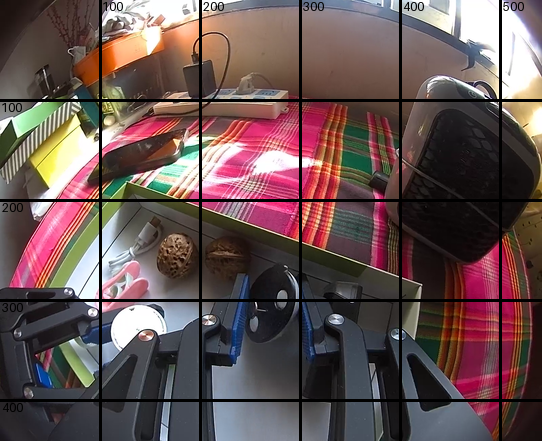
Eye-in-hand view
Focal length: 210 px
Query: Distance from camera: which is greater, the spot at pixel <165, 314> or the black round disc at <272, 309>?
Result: the spot at pixel <165, 314>
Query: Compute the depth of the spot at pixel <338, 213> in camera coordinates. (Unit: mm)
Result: 169 mm
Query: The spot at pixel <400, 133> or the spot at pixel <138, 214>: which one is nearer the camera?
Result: the spot at pixel <138, 214>
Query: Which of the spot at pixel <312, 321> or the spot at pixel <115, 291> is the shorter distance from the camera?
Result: the spot at pixel <312, 321>
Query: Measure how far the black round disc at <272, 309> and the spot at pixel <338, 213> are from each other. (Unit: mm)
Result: 105 mm
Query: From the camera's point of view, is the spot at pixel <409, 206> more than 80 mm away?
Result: yep
